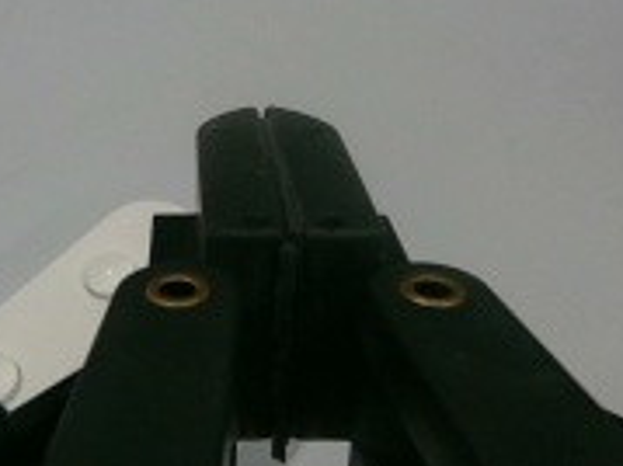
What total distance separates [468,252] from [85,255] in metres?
0.124

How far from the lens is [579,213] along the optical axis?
0.881 feet

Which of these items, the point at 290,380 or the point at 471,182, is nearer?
the point at 290,380

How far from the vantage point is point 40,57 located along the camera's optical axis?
30.8 centimetres

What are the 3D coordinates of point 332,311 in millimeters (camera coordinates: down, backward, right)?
(9, -86, 2)

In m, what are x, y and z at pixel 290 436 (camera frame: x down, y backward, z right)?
(0.024, -0.091, -0.003)

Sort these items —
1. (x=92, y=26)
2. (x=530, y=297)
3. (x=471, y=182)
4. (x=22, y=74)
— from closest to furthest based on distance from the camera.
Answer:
(x=530, y=297) → (x=471, y=182) → (x=22, y=74) → (x=92, y=26)

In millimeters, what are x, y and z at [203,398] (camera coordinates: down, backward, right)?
(14, -62, -9)

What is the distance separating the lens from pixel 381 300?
0.077 m

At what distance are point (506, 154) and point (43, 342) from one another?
176 mm

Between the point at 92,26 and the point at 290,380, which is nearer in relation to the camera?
the point at 290,380

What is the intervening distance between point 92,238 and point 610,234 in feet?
0.553

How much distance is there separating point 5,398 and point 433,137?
0.178 meters

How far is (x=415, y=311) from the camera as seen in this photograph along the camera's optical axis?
0.075 m

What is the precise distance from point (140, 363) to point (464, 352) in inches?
1.13

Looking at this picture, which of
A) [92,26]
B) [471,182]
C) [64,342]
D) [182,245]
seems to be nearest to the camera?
[182,245]

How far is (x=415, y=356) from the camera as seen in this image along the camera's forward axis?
0.069 m

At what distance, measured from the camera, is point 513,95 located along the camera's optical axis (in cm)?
30.3

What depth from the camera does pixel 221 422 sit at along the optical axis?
0.060m

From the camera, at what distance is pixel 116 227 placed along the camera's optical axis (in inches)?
8.51

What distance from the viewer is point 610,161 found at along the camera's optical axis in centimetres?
28.4

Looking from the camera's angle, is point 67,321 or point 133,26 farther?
point 133,26
